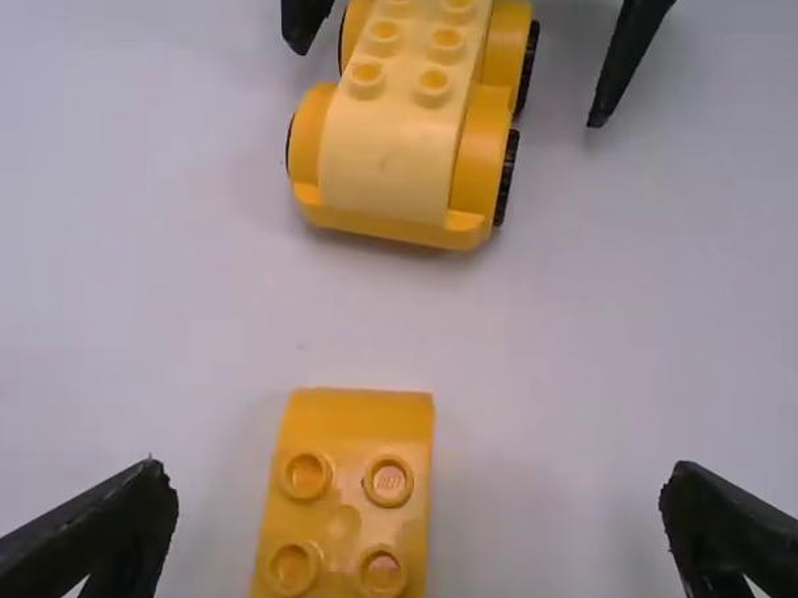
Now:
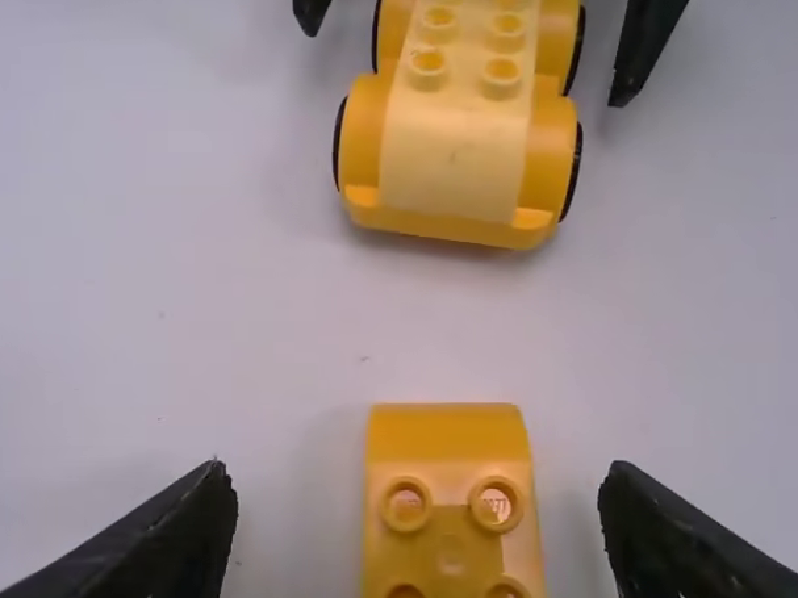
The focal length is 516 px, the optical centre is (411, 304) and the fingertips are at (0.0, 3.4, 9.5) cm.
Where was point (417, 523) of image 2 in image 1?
[313, 491]
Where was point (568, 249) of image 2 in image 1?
[512, 252]
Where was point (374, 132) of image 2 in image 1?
[317, 137]
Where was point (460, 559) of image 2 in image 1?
[350, 526]
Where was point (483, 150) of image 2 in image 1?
[412, 155]
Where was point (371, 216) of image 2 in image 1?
[320, 215]
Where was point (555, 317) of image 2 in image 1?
[492, 315]
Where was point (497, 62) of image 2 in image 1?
[430, 73]
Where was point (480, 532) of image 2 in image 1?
[372, 504]
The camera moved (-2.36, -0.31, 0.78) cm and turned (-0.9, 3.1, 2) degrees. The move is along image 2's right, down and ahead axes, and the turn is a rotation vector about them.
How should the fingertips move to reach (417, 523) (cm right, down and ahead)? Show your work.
In image 1: (313, 491)
Lens distortion: small
Without the rotation = (313, 491) rotated by (0.9, -3.1, -2) degrees = (291, 488)
Shift in x = 291 - 417 = -126 px
Pixels from centre = 291 - 411 = -120 px
Depth = (focal length * move right - pixels from centre * move ahead) / shift = (516 * (-2.36) - (-120) * 0.78) / (-126) = (-1217.76 - (-93.6)) / (-126) = -1124.16 / (-126) = 8.9 cm
Right of the camera = (x - centre x) * depth / focal length = (417 - 411) * 8.9 / 516 = 0.1 cm
Down from the camera = (y - centre y) * depth / focal length = (523 - 304) * 8.9 / 516 = 3.8 cm
Offset = (right, down, depth) - fingertips = (0.1, 3.8, 8.9) - (0.0, 3.4, 9.5) = (0.1, 0.4, -0.6) cm
Between the fingers? yes
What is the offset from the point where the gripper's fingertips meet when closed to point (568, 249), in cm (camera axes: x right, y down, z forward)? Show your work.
In image 1: (512, 252)
Lens distortion: small
Without the rotation = (512, 252) rotated by (0.9, -3.1, -2) degrees = (481, 241)
Shift in x = 481 - 568 = -87 px
Pixels from centre = 481 - 411 = 70 px
Depth = (focal length * move right - pixels from centre * move ahead) / shift = (516 * (-2.36) - 70 * 0.78) / (-87) = (-1217.76 - 54.6) / (-87) = -1272.36 / (-87) = 14.6 cm
Right of the camera = (x - centre x) * depth / focal length = (568 - 411) * 14.6 / 516 = 4.4 cm
Down from the camera = (y - centre y) * depth / focal length = (249 - 304) * 14.6 / 516 = -1.6 cm
Offset = (right, down, depth) - fingertips = (4.4, -1.6, 14.6) - (0.0, 3.4, 9.5) = (4.4, -5.0, 5.1) cm
Between the fingers? no
